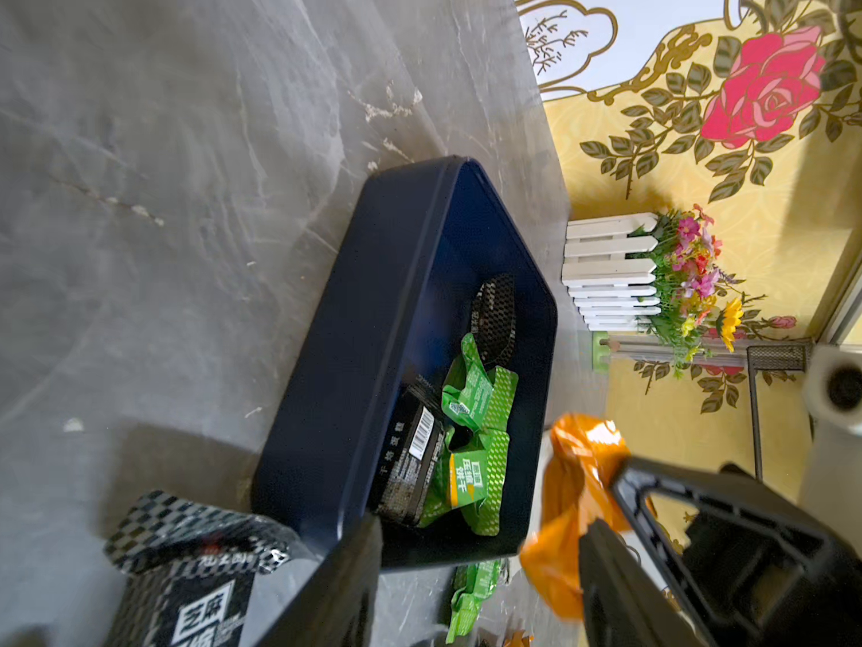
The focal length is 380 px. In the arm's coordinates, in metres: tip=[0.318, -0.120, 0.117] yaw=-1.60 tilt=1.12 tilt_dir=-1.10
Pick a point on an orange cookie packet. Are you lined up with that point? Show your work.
Orange cookie packet: pixel (569, 506)
Spot straight below the gripper: (219, 458)
Gap right in the image ≈ 0.087 m
Gap up in the image ≈ -0.028 m
Image right, in the arm's axes = (cos(yaw), sin(yaw)) = (cos(-1.60), sin(-1.60)) = (-0.029, -1.000)
Image up, in the arm's axes = (-sin(yaw), cos(yaw)) = (1.000, -0.029)
Move = gap right × image right + gap up × image up = 0.087 × (-0.029, -1.000) + (-0.028) × (1.000, -0.029) = (-0.031, -0.086) m
New position = tip + move = (0.318, -0.120) + (-0.031, -0.086) = (0.287, -0.206) m
Length of the move = √((-0.031)² + (-0.086)²) = 0.091 m
Lined up (within 0.02 m)? 0.091 ≥ 0.02, so no
